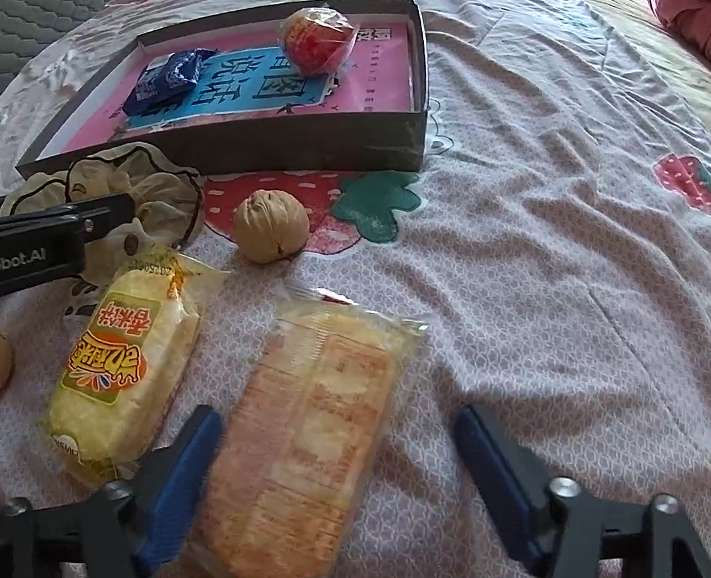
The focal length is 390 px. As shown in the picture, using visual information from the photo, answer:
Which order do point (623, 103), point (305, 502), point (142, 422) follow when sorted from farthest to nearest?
point (623, 103), point (142, 422), point (305, 502)

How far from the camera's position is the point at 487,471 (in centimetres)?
8.4

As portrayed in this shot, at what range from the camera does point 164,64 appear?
25.6 cm

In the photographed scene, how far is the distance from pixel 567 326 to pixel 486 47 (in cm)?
27.2

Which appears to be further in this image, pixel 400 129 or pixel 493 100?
pixel 493 100

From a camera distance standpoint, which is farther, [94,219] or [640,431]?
[94,219]

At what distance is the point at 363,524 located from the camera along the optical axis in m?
0.097

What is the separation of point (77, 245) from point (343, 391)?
0.100 m

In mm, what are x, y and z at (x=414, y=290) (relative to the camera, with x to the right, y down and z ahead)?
(23, 1, 148)

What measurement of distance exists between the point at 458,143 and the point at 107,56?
1.553 feet

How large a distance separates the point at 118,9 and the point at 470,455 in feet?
3.057

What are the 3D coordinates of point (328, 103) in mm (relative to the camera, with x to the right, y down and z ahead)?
(-17, -120, 231)

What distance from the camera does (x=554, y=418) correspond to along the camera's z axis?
10.8 cm

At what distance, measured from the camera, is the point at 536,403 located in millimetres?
111

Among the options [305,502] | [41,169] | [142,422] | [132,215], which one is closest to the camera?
[305,502]

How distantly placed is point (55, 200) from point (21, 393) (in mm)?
98

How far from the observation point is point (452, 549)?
0.301 feet

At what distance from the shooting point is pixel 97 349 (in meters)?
0.110

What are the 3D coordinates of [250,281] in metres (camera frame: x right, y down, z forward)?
(-0.044, -0.003, 0.157)

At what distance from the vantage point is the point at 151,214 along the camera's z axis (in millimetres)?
165

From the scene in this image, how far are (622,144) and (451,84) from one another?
128 millimetres

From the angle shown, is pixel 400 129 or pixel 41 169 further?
pixel 41 169

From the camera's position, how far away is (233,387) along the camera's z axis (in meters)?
0.125
